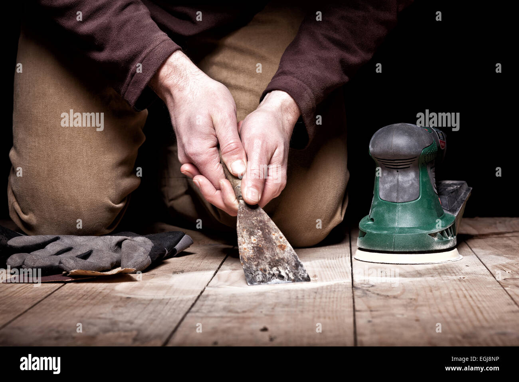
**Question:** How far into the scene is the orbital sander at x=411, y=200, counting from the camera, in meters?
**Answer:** About 0.951 meters.

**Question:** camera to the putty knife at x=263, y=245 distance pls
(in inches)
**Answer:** About 33.1 inches.

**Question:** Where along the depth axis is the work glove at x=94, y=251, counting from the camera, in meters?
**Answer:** About 0.904 meters.

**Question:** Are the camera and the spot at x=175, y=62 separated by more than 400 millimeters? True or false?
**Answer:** True.

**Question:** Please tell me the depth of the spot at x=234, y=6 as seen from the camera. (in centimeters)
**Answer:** About 107.5 centimeters.

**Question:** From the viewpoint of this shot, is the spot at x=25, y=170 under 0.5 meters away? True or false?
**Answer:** False.

